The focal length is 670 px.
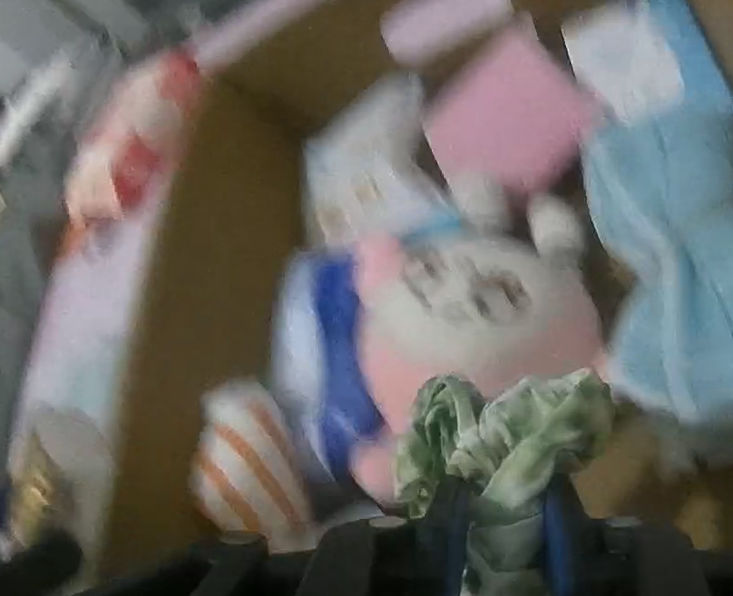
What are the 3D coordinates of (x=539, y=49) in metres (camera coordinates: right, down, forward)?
(0.087, -0.133, 0.339)

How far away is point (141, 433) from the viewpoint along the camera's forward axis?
0.30 m

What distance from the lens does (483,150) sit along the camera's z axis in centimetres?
34.2

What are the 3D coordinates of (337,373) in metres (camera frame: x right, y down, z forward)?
(-0.013, 0.034, 0.312)

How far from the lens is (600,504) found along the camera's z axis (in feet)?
0.83

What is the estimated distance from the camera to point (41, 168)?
761 millimetres

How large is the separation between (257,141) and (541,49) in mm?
184

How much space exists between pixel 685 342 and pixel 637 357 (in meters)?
0.02

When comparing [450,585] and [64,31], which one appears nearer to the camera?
[450,585]

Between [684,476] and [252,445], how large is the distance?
18.2 cm

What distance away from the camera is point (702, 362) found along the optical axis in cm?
21.7

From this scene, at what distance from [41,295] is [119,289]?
0.15 meters

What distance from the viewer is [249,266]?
1.261 feet

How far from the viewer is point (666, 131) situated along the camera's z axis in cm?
26.7

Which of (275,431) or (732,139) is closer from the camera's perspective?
(732,139)

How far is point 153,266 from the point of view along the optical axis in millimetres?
336

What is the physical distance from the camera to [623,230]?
10.41 inches

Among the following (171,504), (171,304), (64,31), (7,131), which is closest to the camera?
(171,504)

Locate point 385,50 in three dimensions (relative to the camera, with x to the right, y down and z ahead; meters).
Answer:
(0.007, -0.151, 0.400)

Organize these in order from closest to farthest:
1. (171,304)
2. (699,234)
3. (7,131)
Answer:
(699,234)
(171,304)
(7,131)

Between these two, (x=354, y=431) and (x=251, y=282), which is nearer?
(x=354, y=431)

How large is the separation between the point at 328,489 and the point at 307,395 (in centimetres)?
4.6

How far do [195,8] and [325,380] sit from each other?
6.552 ft
